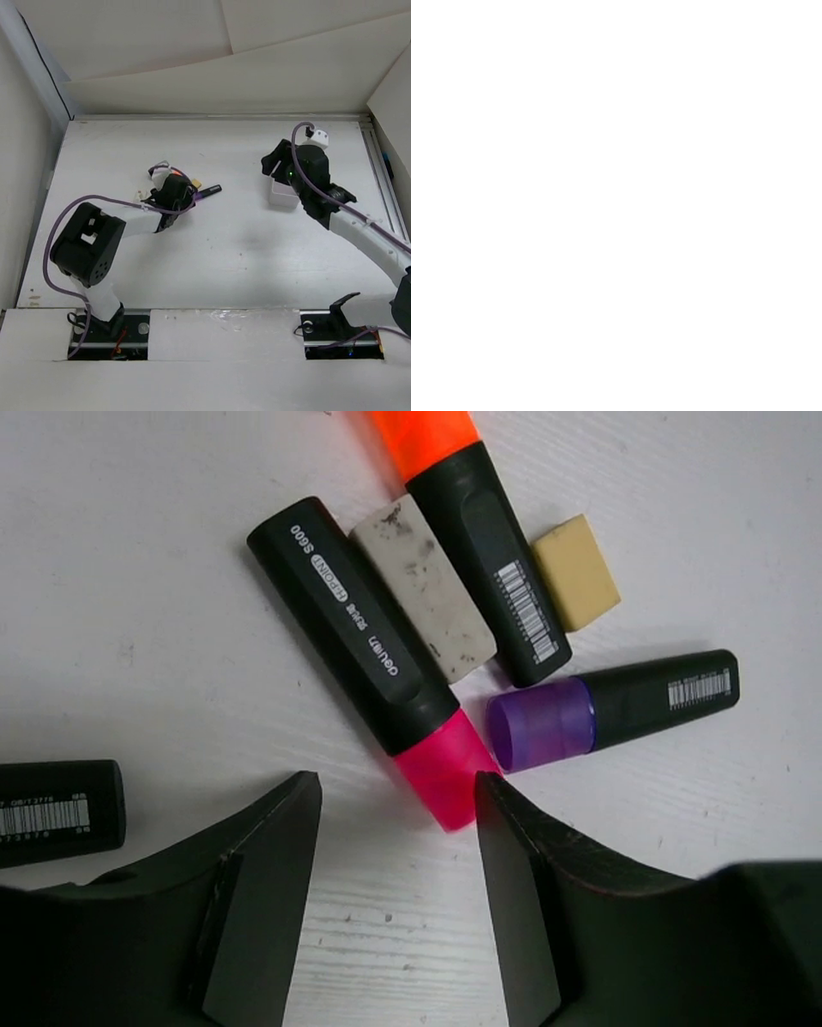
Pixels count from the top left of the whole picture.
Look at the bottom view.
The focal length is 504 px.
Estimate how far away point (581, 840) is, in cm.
9.1
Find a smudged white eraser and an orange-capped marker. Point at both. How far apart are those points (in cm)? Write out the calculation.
Smudged white eraser: pixel (423, 590), depth ≈ 14.7 cm
Orange-capped marker: pixel (469, 527), depth ≈ 14.7 cm
Gap across the image ≈ 2.3 cm
Depth gap = 14.7 − 14.7 = 0.0 cm
Straight-line distance = √(gap across the image² + depth gap²) = √(2.3² + 0.0²) = 2.3 cm
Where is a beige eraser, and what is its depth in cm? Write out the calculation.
Pixel: (577, 570)
Edges: (555, 527), (596, 617)
Apparent span = √((596 − 555)² + (617 − 527)²) = 99 px
Real span ≈ 3.2 cm
Depth = focal length × real span ÷ apparent span = 504 × 3.2 ÷ 99 = 16.3 cm
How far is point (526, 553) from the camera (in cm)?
15.5
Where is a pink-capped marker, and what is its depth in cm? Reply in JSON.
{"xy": [366, 656], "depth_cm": 14.0}
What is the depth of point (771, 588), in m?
0.207
